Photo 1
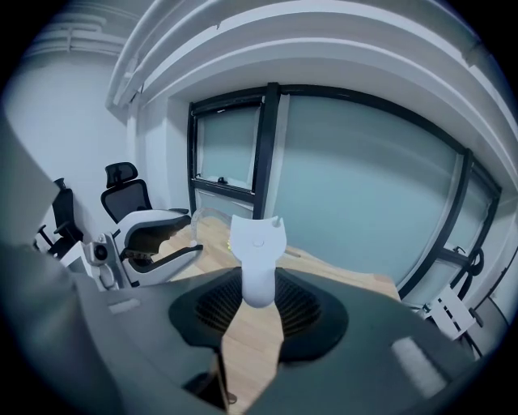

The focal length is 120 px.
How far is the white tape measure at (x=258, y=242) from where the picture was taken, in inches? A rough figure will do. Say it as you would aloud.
four inches
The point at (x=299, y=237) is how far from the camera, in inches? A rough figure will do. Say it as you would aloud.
forty inches
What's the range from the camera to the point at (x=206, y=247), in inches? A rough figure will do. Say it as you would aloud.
twenty-five inches
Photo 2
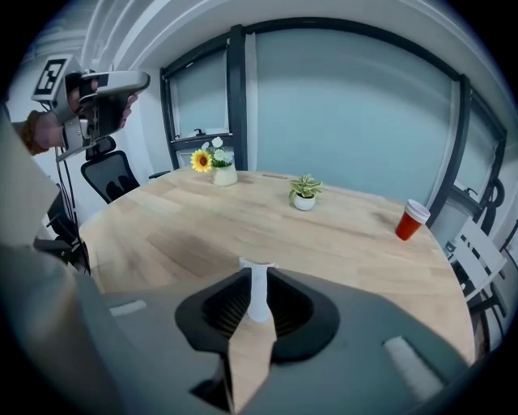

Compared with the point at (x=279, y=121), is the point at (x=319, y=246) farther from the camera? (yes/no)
no
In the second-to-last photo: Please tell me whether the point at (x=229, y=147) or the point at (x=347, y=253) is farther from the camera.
the point at (x=229, y=147)
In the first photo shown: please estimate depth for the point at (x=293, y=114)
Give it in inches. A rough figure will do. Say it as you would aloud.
twenty-nine inches
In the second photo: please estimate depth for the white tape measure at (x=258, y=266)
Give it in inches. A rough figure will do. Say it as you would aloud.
eight inches
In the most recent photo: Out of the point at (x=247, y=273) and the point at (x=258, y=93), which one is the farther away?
the point at (x=258, y=93)
